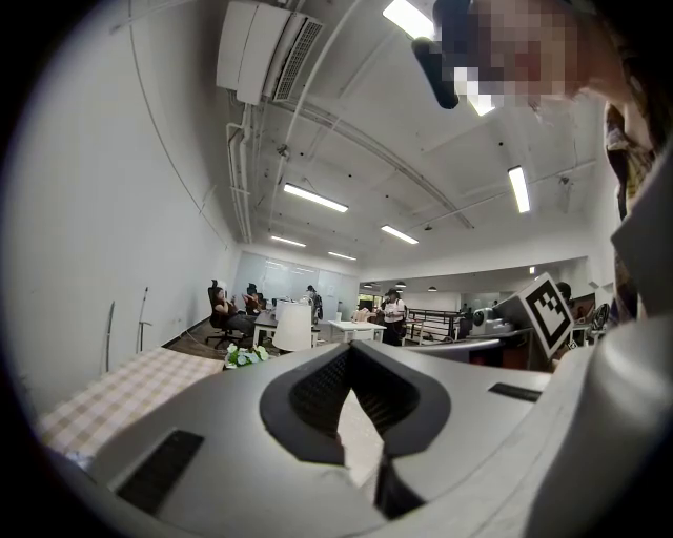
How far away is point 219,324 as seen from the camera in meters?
2.05

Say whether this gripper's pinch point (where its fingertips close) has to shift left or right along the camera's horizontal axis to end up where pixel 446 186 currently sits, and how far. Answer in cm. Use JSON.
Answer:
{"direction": "right", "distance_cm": 187.1}

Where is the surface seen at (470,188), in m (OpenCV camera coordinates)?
(2.365, -1.475, 2.414)

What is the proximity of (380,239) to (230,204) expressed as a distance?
190.56 inches

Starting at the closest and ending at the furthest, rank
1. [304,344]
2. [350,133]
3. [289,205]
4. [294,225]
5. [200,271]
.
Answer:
[304,344] → [350,133] → [200,271] → [289,205] → [294,225]

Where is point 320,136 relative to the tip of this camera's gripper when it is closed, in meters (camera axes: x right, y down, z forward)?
(-0.443, -2.097, 1.961)

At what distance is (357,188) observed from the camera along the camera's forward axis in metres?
3.32

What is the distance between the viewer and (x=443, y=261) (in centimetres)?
419.4

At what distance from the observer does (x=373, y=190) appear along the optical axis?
3302 millimetres

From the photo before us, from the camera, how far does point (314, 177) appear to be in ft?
10.04

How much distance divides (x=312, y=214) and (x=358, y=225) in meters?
1.48

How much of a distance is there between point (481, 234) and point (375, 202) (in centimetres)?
289.4

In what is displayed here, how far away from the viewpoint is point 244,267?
4724 millimetres

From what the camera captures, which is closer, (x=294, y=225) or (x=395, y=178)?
(x=395, y=178)

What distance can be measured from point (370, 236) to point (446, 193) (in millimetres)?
3249

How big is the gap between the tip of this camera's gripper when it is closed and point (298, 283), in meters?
5.34

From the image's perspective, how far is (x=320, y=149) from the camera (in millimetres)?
2344

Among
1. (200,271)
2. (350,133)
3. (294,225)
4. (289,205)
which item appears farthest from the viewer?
(294,225)

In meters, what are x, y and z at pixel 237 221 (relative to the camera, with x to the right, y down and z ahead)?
(-3.354, -1.333, 4.135)

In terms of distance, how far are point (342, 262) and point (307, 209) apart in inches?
87.99

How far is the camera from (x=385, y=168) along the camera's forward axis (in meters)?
2.61

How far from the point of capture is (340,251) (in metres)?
5.76

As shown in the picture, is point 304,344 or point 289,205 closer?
point 304,344

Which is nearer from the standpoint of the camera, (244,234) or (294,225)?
(244,234)

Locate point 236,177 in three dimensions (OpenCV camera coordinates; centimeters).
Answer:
(-172.1, -136.0, 195.5)

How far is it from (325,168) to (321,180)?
14.44 inches

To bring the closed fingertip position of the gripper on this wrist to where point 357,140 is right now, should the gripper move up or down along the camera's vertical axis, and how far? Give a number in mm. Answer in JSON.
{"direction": "up", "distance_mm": 1862}
